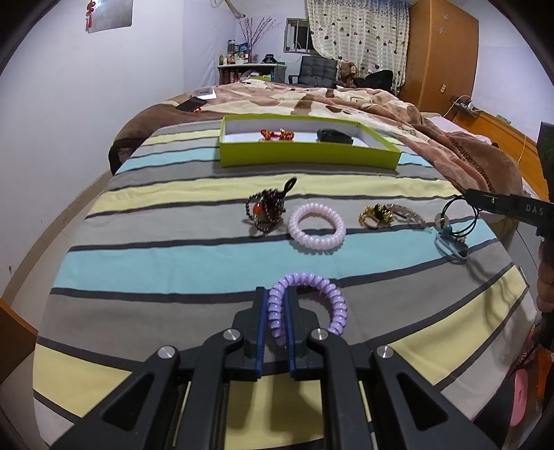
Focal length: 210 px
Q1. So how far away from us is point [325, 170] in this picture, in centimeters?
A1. 26.5 centimeters

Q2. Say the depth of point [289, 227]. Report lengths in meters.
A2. 0.178 meters

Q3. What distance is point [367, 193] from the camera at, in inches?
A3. 9.3 inches

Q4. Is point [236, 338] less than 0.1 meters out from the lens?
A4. Yep

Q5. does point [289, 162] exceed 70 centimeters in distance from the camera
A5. Nope

